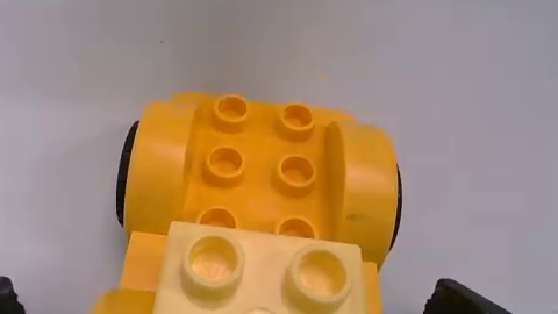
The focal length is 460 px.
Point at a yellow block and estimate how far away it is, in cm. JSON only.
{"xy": [295, 170], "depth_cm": 10.6}
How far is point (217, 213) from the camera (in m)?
0.096
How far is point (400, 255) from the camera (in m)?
0.117
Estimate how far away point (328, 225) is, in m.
0.096
